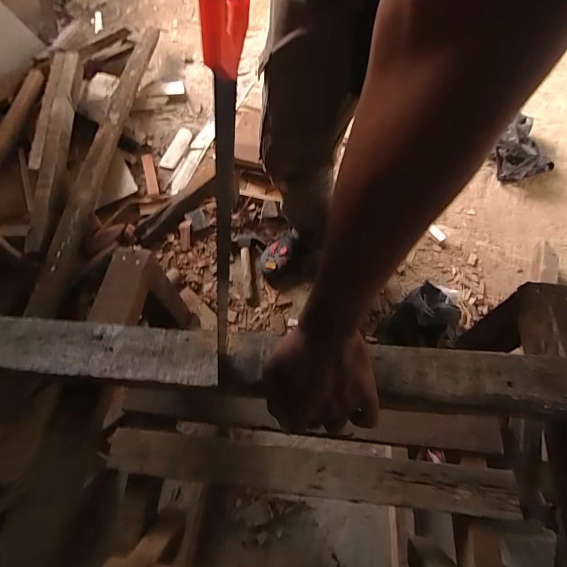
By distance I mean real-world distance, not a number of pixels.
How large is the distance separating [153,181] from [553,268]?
1293 millimetres

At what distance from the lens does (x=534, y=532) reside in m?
0.741

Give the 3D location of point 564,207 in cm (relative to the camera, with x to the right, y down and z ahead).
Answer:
(104.4, -28.4, 134.2)

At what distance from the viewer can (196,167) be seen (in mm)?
1294

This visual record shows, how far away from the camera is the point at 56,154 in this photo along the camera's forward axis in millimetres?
1121

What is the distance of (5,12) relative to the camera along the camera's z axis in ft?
4.940

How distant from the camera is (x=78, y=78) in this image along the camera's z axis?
4.314ft

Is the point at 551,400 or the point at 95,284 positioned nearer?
the point at 551,400

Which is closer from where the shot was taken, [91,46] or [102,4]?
[91,46]

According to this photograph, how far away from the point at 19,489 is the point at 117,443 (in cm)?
47.6

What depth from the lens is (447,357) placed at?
0.363 meters

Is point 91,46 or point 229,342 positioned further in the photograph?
point 91,46

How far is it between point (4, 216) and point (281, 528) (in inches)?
47.42

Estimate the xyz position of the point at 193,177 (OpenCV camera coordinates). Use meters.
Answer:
(-0.313, -0.369, 1.262)

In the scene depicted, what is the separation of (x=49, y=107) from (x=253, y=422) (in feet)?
4.099

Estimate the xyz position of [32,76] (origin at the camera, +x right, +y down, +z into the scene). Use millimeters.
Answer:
(-853, -705, 1232)

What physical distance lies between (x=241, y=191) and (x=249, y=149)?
150mm

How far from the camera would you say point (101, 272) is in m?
1.058

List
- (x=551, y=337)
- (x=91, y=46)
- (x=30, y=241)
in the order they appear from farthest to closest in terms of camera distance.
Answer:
1. (x=91, y=46)
2. (x=30, y=241)
3. (x=551, y=337)

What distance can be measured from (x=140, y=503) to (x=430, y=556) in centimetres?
41.8

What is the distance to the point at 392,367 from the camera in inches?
14.32

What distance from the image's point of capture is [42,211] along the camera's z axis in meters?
1.026

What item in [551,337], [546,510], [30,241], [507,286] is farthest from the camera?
[507,286]
